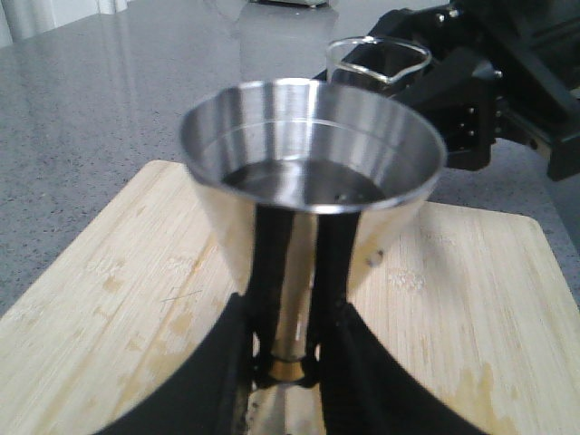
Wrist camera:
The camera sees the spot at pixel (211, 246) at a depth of 26 cm.
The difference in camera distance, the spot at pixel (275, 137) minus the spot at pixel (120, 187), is -23 cm.
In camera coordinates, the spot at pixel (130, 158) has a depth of 37 cm.
